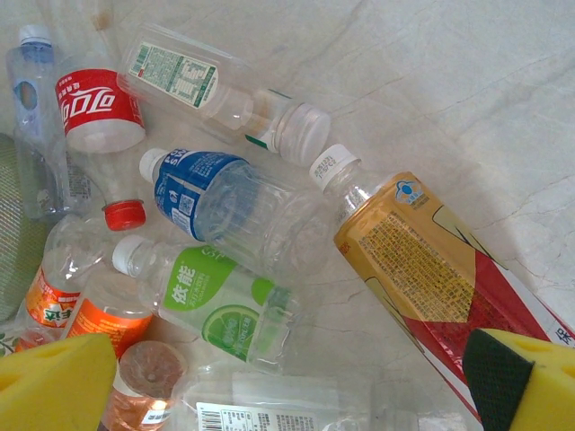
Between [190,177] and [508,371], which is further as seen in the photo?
[190,177]

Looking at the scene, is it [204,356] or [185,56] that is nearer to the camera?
[185,56]

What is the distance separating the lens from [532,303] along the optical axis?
0.562ft

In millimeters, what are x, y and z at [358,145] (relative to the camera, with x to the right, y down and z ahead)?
(55, -52, 262)

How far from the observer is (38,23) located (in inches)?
15.02

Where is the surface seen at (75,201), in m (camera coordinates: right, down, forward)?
(-0.182, -0.013, 0.307)

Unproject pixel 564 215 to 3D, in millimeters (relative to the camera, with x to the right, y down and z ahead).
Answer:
(175, 0, 218)

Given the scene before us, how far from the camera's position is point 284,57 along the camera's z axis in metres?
0.284

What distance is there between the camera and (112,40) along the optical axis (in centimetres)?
34.5

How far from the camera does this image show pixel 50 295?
28.0cm

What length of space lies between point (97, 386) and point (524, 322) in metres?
0.180

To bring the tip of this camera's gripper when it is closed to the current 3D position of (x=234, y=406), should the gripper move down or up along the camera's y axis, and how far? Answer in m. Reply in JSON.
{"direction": "down", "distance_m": 0.088}

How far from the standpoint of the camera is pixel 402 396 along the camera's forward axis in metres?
0.244

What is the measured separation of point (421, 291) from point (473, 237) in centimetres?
4.1

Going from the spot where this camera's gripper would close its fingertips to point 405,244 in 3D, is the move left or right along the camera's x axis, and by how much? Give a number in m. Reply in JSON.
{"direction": "right", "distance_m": 0.063}

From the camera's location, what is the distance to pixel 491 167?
0.232 metres

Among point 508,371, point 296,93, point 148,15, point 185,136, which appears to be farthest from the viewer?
point 148,15

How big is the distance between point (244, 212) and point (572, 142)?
20.9 centimetres

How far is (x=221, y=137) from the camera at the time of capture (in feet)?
0.856

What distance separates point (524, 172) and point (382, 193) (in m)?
0.107

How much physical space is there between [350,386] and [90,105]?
0.285 meters

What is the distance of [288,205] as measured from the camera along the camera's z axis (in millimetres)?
207

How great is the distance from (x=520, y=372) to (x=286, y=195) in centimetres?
15.5

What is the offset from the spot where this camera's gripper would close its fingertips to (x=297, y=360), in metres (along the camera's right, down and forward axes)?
(0.010, 0.075, 0.176)

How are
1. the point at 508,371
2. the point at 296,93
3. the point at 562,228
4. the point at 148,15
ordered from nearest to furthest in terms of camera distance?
the point at 508,371 < the point at 562,228 < the point at 296,93 < the point at 148,15

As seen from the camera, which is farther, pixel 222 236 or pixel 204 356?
pixel 204 356

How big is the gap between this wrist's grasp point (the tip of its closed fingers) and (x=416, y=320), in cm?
11.9
